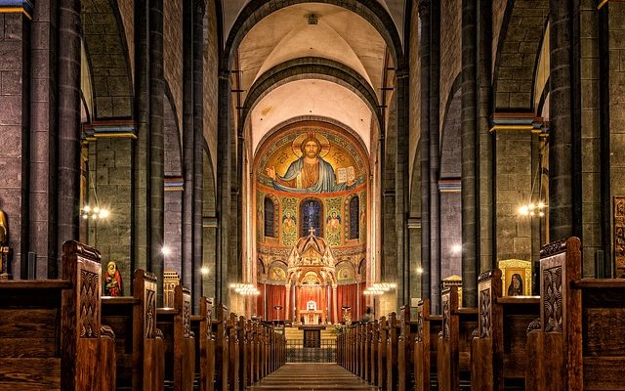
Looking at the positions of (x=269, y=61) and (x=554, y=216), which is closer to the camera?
(x=554, y=216)

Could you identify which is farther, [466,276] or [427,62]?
[427,62]

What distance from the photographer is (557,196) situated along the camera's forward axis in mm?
9477

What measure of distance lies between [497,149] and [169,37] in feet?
23.6

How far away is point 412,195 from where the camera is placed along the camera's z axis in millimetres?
23203

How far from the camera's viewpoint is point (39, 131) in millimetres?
9000

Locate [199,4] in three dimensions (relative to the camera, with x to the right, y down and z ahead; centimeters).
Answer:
(-275, -465, 1959)

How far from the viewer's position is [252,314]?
36719mm

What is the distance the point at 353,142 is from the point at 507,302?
117ft

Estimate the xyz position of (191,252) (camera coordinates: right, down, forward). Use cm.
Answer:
(-281, 133, 1872)

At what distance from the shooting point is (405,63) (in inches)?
951

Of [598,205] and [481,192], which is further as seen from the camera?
[481,192]

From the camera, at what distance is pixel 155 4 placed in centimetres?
1453

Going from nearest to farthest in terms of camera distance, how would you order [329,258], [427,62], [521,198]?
1. [521,198]
2. [427,62]
3. [329,258]

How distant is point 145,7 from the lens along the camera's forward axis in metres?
14.2

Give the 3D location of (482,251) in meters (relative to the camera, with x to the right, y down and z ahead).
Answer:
(3.03, 1.00, 14.32)

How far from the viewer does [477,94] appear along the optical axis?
14.5 m

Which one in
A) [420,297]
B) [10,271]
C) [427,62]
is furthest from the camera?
[420,297]

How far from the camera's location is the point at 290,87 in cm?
3688

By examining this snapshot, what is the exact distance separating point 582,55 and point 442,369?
3970 millimetres

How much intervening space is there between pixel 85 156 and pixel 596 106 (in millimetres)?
13538

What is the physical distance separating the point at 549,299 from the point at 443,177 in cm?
1485

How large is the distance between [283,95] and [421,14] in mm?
18174
